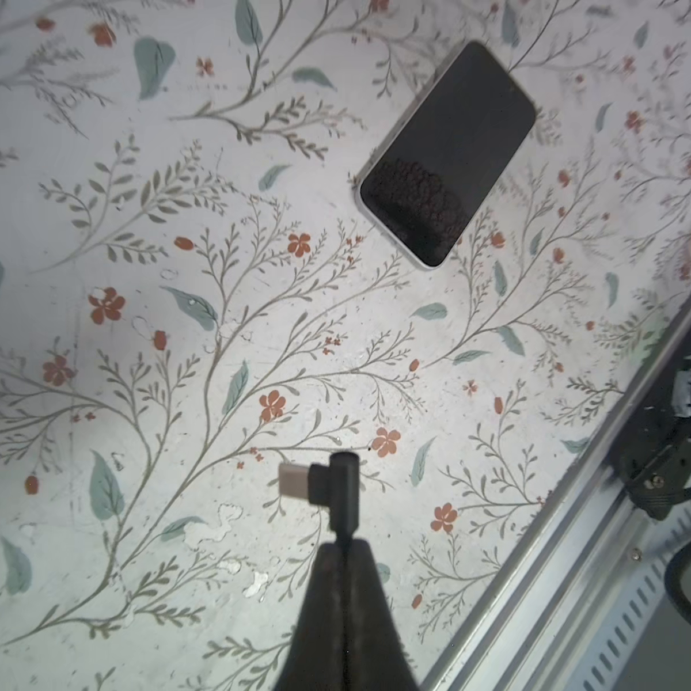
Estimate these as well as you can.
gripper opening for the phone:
71 mm.
